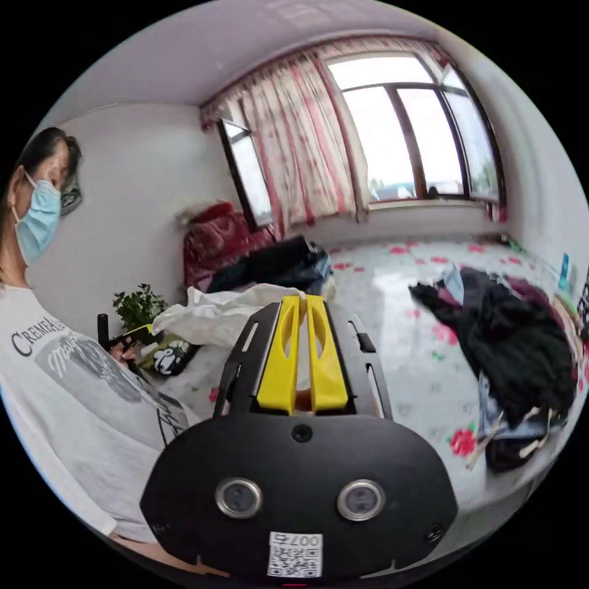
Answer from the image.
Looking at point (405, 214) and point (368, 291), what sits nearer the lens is point (368, 291).
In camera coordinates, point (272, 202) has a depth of 7.0 feet.
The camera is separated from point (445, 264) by 3.4 feet.
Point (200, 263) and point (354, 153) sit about 6.8 feet from each other.
